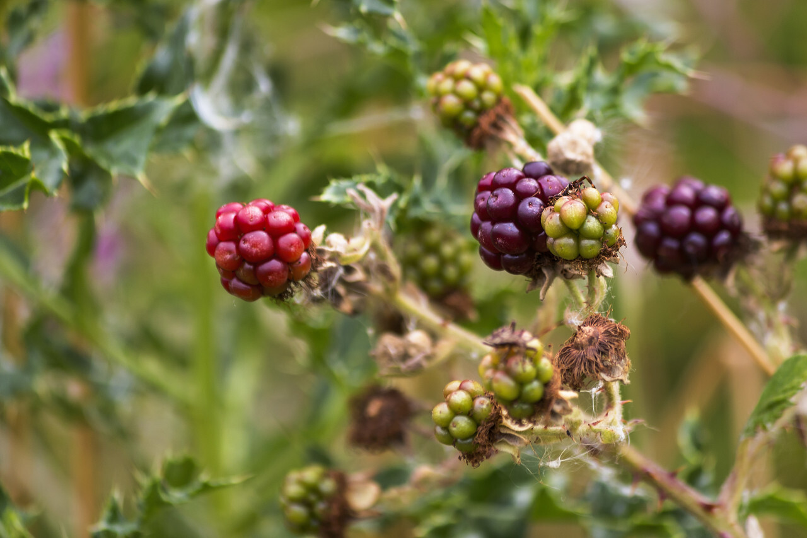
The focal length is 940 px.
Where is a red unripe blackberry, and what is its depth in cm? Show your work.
Pixel: (513, 216)
Endpoints: (496, 270), (530, 163)
Apparent size = √((530 − 496)² + (270 − 163)²) = 112 px
Actual size ≈ 1.7 cm
Distance = focal length × actual size / apparent size = 940 × 1.7 / 112 = 14.3 cm
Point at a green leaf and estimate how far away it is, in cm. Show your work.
Pixel: (160, 497)
Endpoints: (92, 533), (242, 477)
Apparent size = √((242 − 92)² + (533 − 477)²) = 160 px
Actual size ≈ 3.0 cm
Distance = focal length × actual size / apparent size = 940 × 3.0 / 160 = 17.6 cm
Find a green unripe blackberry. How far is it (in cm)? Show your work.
Pixel: (516, 371)
Endpoints: (509, 328), (524, 417)
Apparent size = √((524 − 509)² + (417 − 328)²) = 90 px
Actual size ≈ 1.3 cm
Distance = focal length × actual size / apparent size = 940 × 1.3 / 90 = 13.6 cm
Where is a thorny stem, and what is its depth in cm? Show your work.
Pixel: (632, 209)
Endpoints: (518, 85), (772, 373)
Apparent size = √((772 − 518)² + (373 − 85)²) = 384 px
Actual size ≈ 7.1 cm
Distance = focal length × actual size / apparent size = 940 × 7.1 / 384 = 17.4 cm
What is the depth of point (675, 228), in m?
0.16
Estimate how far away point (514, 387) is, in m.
0.13
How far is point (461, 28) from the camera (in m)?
0.21
